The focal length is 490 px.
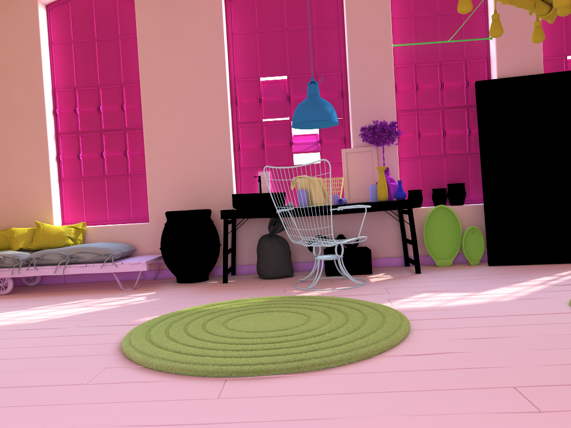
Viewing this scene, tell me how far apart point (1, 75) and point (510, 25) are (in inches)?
249

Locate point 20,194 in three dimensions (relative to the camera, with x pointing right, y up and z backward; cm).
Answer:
(-337, 32, -629)

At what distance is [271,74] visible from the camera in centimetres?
630

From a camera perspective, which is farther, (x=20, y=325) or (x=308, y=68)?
(x=308, y=68)

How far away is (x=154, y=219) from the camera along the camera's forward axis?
6.22 metres

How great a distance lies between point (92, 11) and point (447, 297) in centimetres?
557

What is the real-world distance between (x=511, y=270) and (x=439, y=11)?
130 inches

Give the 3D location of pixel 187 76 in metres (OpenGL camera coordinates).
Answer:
(-1.21, 1.78, -6.14)

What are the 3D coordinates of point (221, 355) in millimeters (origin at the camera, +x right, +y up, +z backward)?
(-347, -734, -2664)

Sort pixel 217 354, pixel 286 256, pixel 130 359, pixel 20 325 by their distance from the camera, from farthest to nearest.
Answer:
pixel 286 256, pixel 20 325, pixel 130 359, pixel 217 354

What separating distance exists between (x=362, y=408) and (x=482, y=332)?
4.37 ft

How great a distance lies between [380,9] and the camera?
6.00 metres

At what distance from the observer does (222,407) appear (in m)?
2.11

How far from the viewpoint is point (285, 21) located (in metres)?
6.27

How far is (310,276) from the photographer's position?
5.25 metres

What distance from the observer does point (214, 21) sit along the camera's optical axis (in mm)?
6098

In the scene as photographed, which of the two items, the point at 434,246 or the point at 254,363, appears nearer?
the point at 254,363

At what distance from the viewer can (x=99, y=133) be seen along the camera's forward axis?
642 centimetres

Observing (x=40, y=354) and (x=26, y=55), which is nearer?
(x=40, y=354)

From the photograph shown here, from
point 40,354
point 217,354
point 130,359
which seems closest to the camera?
point 217,354

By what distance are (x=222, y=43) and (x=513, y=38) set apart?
351 centimetres

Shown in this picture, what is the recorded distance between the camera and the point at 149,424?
1976 mm

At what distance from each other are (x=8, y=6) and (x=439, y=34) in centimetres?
542
